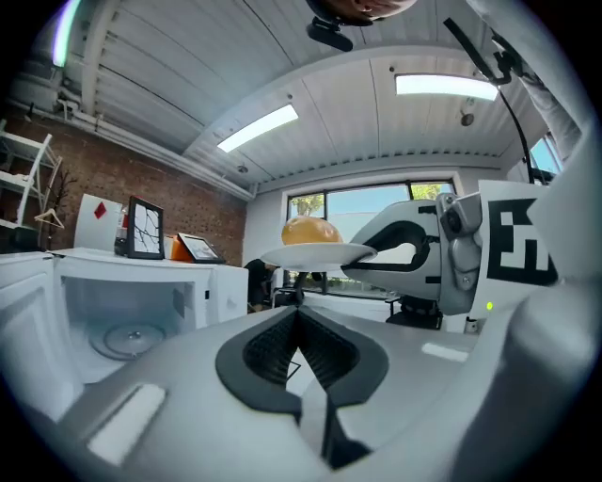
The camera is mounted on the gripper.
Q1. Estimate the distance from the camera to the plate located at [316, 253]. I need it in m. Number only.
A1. 0.13

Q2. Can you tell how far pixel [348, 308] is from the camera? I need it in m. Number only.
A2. 2.26

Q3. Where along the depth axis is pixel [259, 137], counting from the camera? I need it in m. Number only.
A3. 1.91

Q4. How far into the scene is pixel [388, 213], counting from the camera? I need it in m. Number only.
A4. 0.13

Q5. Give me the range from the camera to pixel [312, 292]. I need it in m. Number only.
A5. 2.87

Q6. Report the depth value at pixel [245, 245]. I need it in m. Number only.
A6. 3.53

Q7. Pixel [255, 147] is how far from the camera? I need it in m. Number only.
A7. 2.12

